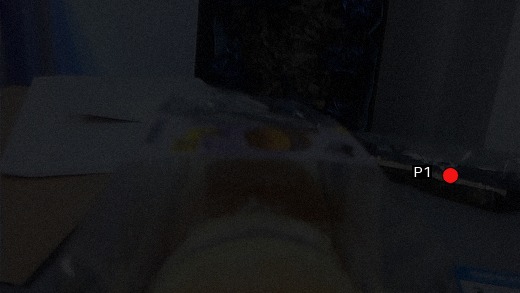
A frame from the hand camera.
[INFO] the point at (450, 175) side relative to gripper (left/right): Right
